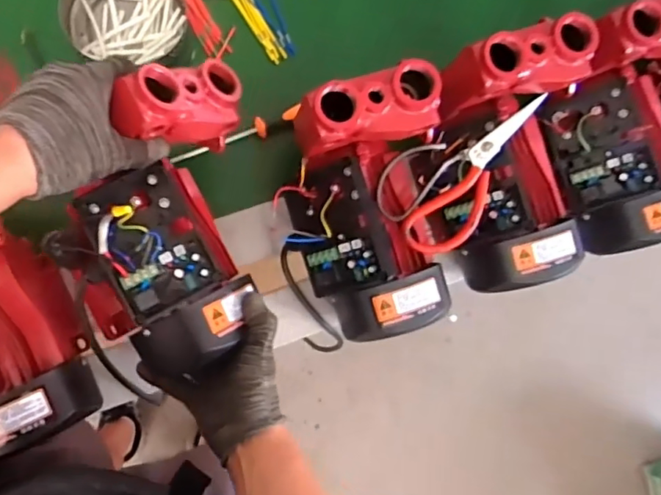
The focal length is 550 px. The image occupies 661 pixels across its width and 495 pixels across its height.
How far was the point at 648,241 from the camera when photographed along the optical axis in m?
0.618

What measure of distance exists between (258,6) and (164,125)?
31.2 centimetres

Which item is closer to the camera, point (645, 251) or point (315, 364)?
point (315, 364)

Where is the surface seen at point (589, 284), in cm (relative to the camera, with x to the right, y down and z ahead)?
(74.7, 10.8, 167.9)

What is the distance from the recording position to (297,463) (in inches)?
17.81

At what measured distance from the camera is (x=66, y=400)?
476mm

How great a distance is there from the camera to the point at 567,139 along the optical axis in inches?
25.39

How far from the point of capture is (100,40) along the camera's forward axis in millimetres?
598

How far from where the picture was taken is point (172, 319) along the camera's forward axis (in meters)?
0.483

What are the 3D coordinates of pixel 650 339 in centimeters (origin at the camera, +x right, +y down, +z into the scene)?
(87.0, 25.3, 159.9)

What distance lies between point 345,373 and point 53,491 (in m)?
0.972

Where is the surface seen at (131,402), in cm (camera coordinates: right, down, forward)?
(-44.0, 34.0, 116.6)

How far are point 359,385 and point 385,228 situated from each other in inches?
34.55

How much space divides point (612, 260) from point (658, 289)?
135 millimetres

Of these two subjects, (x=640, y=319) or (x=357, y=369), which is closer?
(x=357, y=369)

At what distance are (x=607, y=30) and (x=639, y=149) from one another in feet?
0.437

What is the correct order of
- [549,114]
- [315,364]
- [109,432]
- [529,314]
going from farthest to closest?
[529,314], [315,364], [109,432], [549,114]

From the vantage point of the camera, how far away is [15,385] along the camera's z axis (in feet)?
1.528

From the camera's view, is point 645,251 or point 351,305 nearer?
point 351,305

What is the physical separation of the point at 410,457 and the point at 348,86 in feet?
3.572

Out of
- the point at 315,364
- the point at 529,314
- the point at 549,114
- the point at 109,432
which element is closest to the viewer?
the point at 549,114

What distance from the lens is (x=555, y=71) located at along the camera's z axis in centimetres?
51.6

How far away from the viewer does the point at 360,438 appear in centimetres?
134.4
